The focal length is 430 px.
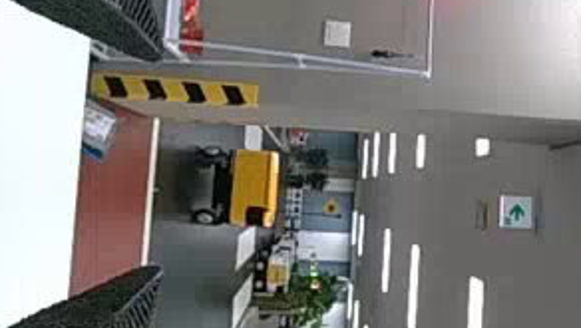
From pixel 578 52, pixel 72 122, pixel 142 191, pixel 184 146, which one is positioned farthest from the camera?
pixel 184 146

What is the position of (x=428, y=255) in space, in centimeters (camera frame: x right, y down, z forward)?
(189.2, 124.9, 572.9)

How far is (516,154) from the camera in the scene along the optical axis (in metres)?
3.310

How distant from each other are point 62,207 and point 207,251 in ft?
14.991

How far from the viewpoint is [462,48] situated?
2043 millimetres

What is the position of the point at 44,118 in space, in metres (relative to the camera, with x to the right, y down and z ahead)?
(-0.267, -0.050, 0.495)

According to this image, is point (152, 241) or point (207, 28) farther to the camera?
point (152, 241)

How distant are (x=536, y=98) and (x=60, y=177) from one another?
2.107 metres

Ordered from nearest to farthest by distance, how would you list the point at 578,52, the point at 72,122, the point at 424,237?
the point at 72,122 → the point at 578,52 → the point at 424,237

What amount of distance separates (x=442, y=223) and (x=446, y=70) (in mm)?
3559

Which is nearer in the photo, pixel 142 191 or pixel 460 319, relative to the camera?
pixel 142 191

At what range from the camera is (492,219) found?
369.6 centimetres

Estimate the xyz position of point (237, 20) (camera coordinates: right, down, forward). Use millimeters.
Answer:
(-252, -703, 2141)

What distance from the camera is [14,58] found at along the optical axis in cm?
44.4

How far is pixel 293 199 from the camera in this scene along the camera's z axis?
1245.6 cm

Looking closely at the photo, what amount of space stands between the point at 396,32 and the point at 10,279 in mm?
1967

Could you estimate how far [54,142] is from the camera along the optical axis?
0.513m

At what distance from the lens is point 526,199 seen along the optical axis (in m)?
2.887

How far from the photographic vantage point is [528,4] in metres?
2.040

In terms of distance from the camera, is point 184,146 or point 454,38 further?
point 184,146

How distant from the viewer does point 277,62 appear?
6.866 ft

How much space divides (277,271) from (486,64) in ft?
24.681

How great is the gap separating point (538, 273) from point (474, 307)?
1.203 metres
